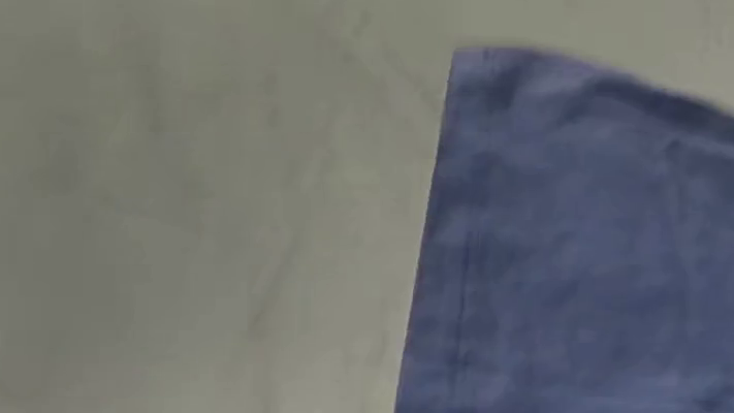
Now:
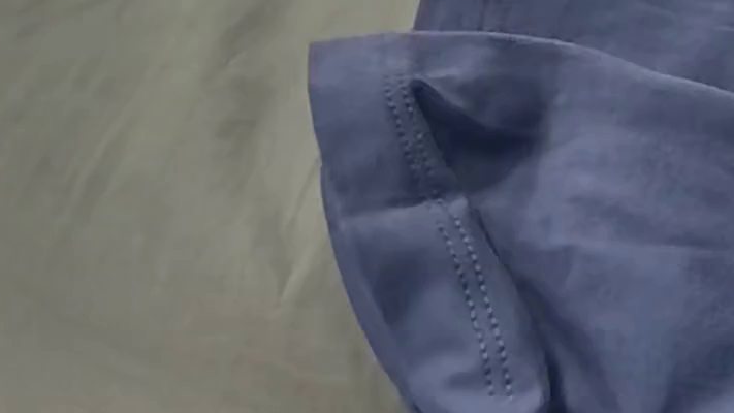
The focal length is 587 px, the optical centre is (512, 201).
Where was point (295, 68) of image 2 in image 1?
out of view
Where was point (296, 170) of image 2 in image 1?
out of view
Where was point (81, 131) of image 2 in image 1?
out of view
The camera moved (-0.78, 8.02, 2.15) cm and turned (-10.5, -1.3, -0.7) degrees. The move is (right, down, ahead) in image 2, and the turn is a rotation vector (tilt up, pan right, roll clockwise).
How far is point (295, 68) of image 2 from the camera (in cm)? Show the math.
Same point in image 1: out of view, so can't triangulate
Depth by eye: about 12.3 cm
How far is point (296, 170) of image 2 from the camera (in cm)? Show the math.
Same point in image 1: out of view, so can't triangulate
Depth by eye: about 11.9 cm
